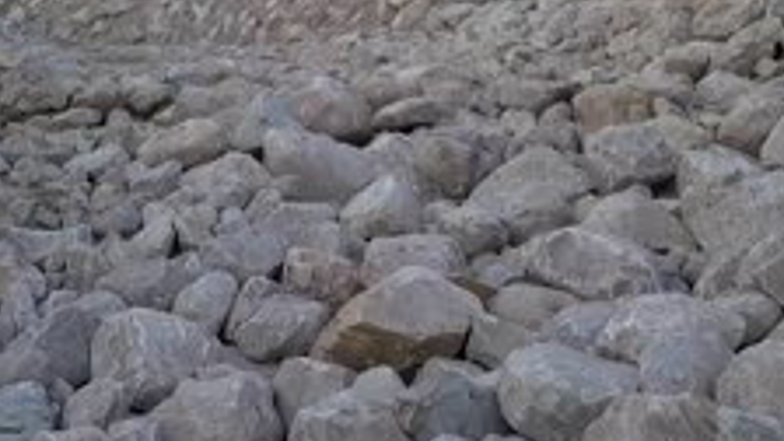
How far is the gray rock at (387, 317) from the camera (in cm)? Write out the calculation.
Edge pixels: (311, 350), (481, 301)
Physical size: about 27.4 cm
Apparent size = sqrt((481 - 311)^2 + (350 - 301)^2) = 177 px
Focal length: about 1550 px
Depth = focal length * physical size / apparent size = 1550 * 27.4 / 177 = 239.9 cm
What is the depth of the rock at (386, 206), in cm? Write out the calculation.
Edge pixels: (340, 210), (423, 210)
Physical size: about 15.6 cm
Apparent size = 423 - 340 = 83 px
Depth = focal length * physical size / apparent size = 1550 * 15.6 / 83 = 291.3 cm
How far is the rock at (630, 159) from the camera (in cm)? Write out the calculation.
Edge pixels: (583, 157), (677, 157)
Physical size: about 18.8 cm
Apparent size = 677 - 583 = 94 px
Depth = focal length * physical size / apparent size = 1550 * 18.8 / 94 = 310.0 cm
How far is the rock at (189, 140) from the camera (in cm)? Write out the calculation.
Edge pixels: (138, 159), (227, 129)
Physical size: about 20.5 cm
Apparent size = sqrt((227 - 138)^2 + (159 - 129)^2) = 94 px
Depth = focal length * physical size / apparent size = 1550 * 20.5 / 94 = 338.0 cm
